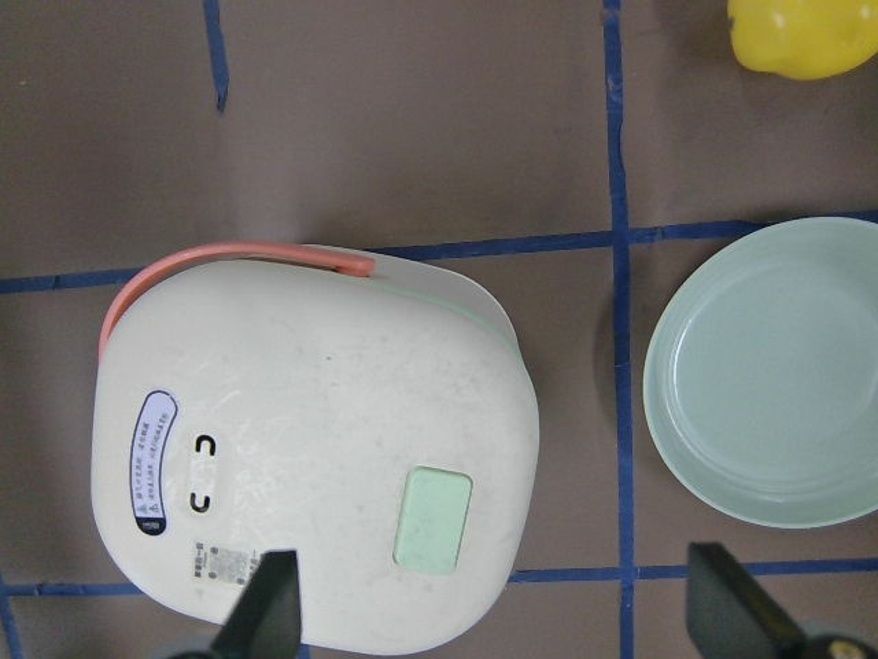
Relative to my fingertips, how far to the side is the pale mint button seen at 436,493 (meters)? left by 0.014
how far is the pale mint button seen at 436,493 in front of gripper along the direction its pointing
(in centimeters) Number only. 8.8
